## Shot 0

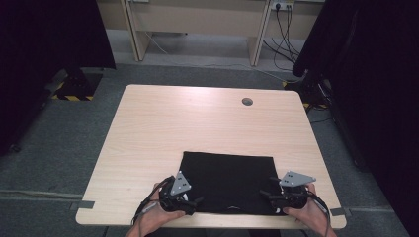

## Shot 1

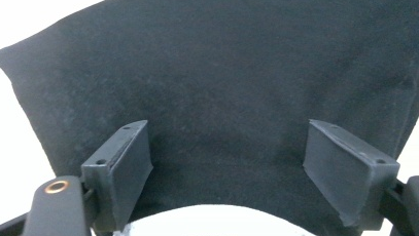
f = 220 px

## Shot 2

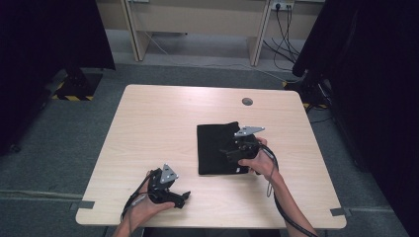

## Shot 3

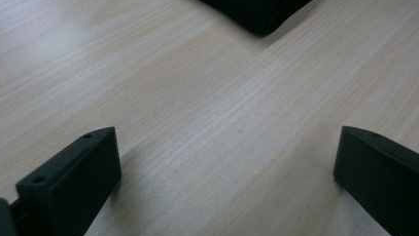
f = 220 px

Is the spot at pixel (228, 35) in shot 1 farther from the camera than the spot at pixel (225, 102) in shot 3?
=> yep
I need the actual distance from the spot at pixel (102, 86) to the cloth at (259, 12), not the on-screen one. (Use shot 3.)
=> 0.106 m
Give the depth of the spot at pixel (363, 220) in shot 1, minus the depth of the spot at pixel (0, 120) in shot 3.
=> -0.041 m
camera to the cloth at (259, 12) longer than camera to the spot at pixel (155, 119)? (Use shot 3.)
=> yep
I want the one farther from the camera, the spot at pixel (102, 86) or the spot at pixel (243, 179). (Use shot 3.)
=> the spot at pixel (102, 86)
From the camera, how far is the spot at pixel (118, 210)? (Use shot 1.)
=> 0.072 m
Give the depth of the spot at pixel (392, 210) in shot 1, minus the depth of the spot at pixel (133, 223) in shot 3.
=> -0.029 m
